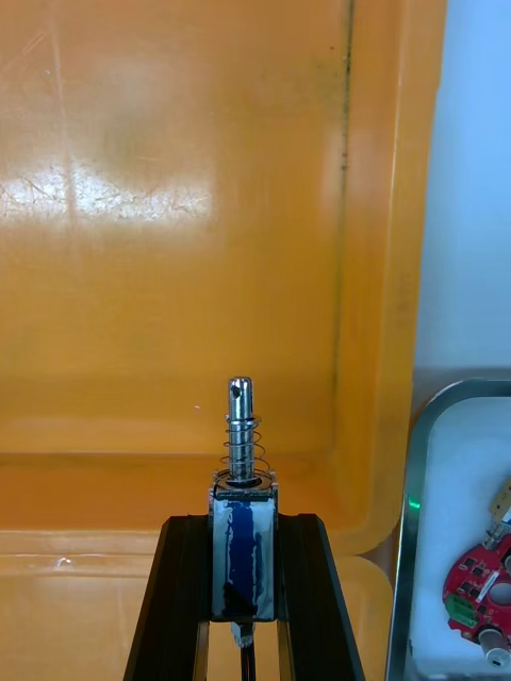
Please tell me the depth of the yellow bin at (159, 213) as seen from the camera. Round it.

24 centimetres.

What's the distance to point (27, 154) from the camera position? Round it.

23 centimetres.

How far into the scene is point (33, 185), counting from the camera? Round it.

23 centimetres.

